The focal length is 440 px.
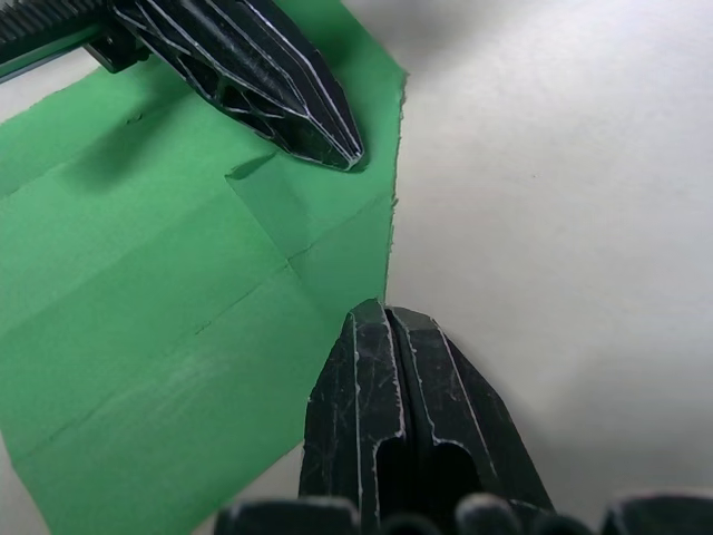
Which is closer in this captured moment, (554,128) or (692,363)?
(692,363)

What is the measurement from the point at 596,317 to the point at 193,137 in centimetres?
11.9

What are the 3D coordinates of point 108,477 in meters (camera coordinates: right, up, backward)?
(-0.052, -0.045, -0.091)

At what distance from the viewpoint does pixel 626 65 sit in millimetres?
127

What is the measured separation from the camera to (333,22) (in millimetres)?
144

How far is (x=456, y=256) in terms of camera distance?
0.353 feet

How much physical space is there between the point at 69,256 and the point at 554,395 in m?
0.124

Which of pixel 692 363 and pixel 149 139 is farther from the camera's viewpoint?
pixel 149 139

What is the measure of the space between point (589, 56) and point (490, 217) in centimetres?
6.5

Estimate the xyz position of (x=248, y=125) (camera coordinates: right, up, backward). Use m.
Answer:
(-0.029, 0.038, -0.118)

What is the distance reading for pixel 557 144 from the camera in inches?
4.64

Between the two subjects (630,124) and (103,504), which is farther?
(630,124)

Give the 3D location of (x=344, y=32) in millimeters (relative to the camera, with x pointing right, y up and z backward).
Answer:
(-4, 76, -142)

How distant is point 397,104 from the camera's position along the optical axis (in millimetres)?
129

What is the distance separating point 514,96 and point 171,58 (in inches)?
3.77

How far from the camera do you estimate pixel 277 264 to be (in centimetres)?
10.9

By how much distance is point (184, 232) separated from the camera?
115mm

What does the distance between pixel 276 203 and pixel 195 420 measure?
5.8cm

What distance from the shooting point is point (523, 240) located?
0.353 ft

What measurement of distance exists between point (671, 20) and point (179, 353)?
169 millimetres

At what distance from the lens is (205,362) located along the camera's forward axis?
0.100 metres
